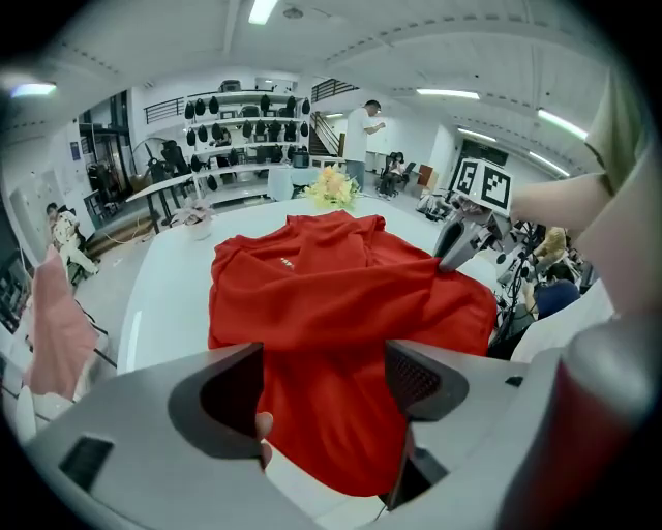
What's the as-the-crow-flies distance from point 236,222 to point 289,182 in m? approx. 1.768 m
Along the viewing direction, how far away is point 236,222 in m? approx. 0.376 m
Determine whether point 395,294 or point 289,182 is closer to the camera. point 395,294
